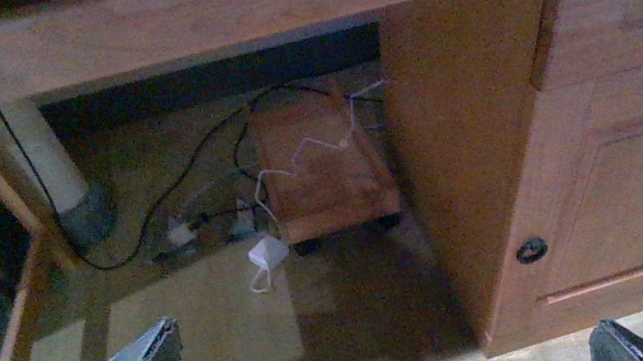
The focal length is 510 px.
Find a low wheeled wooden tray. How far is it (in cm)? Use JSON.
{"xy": [344, 188], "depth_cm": 97.0}
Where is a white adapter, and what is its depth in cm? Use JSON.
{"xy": [270, 251], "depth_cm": 100.7}
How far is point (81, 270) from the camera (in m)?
1.05
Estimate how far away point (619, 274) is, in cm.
73.8
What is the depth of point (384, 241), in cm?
101.0
